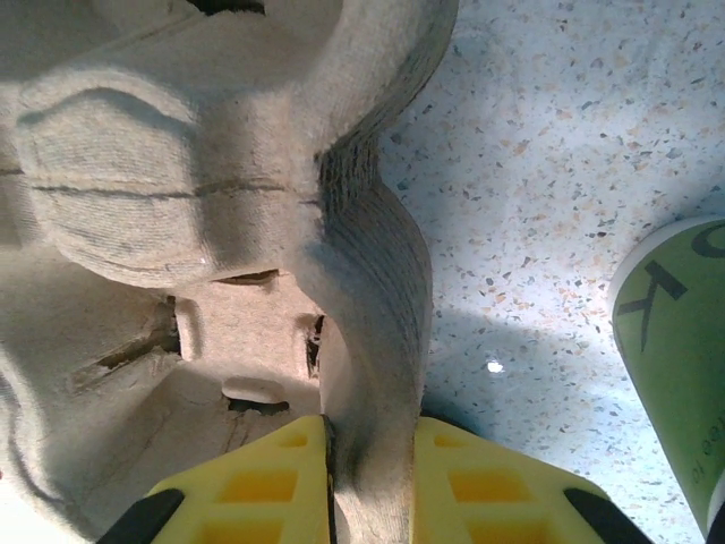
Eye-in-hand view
**Estimate how far from the lens the brown pulp cup carrier @ (205, 170) is. Report lengths in centimetres. Tell me briefly.**
The brown pulp cup carrier @ (205, 170) sits about 6.9 cm away.

**Tell me the distance between the camera and point (61, 479). Report lengths in centimetres. Tell me briefly.**
Close to 11.5 cm.

**am i right that point (641, 184) is further from camera than point (19, 69)**
Yes.

**Quick one: depth of point (130, 161) in centimetres? Tell me briefly.**
The depth is 6.8 cm.

**How much farther than point (574, 83) is point (645, 501) from the camera in centimetres? Tell me briefly.**
Something like 6.2 cm.

